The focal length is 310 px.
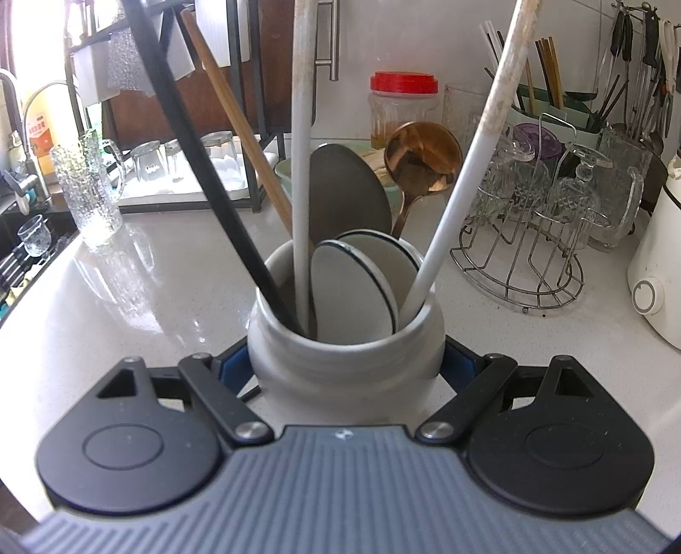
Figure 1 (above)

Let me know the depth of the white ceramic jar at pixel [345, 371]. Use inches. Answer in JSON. {"estimate_in": 3.4}
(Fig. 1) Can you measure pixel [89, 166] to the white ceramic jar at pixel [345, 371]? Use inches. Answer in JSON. {"estimate_in": 17.9}
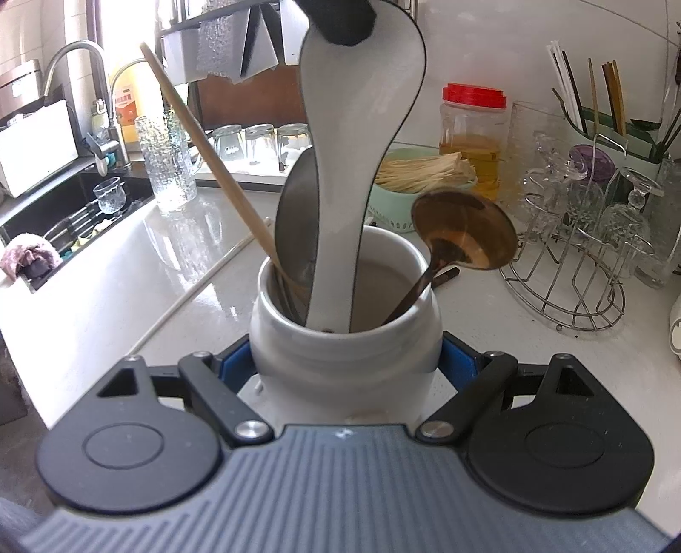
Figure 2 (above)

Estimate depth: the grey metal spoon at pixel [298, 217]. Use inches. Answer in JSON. {"estimate_in": 3.9}
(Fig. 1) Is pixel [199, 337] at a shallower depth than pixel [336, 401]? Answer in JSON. {"estimate": false}
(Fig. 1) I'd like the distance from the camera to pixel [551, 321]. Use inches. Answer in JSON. {"estimate_in": 9.8}
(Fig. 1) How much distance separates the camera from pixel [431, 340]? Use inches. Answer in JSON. {"estimate_in": 3.9}
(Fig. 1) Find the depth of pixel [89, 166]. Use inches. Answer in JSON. {"estimate_in": 12.4}
